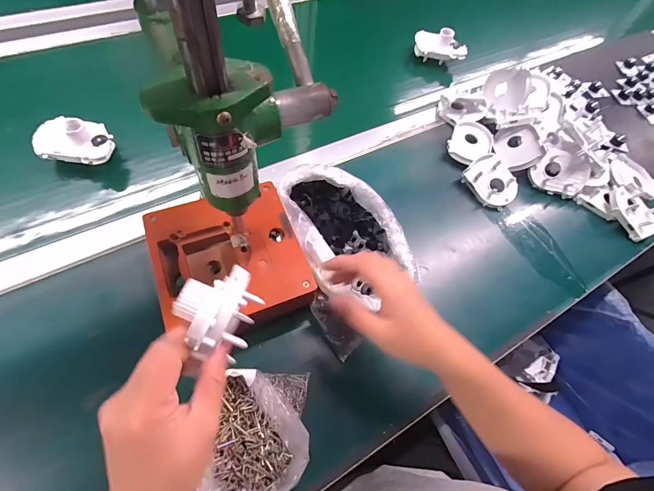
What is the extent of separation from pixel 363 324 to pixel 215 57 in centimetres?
21.9

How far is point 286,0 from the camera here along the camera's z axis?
24.8cm

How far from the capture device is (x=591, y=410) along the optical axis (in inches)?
28.92

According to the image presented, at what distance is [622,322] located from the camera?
2.067 feet

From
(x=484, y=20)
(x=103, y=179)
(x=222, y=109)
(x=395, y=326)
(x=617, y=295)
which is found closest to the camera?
(x=222, y=109)

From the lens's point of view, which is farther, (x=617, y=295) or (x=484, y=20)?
(x=484, y=20)

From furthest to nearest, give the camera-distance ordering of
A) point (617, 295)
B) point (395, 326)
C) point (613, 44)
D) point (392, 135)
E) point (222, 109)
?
point (613, 44) → point (617, 295) → point (392, 135) → point (395, 326) → point (222, 109)

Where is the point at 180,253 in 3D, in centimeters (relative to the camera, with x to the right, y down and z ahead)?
(-16.0, 0.9, 36.1)

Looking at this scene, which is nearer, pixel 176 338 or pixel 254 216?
pixel 176 338

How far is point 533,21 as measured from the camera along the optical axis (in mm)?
1421

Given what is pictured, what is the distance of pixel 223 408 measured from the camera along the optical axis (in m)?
0.314

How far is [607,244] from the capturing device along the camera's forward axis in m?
0.502

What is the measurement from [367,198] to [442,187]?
0.153 meters

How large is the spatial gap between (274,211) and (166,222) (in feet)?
0.391

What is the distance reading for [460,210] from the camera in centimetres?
51.3

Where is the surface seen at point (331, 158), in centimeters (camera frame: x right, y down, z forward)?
(0.6, -14.0, 53.2)

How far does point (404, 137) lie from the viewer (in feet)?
1.854

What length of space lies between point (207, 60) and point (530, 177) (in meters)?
0.536

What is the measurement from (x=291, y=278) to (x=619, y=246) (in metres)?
0.505

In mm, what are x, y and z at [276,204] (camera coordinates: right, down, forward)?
(-61, -49, 395)

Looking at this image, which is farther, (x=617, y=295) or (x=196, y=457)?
(x=617, y=295)

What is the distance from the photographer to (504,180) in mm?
509

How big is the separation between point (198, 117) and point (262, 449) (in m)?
0.284
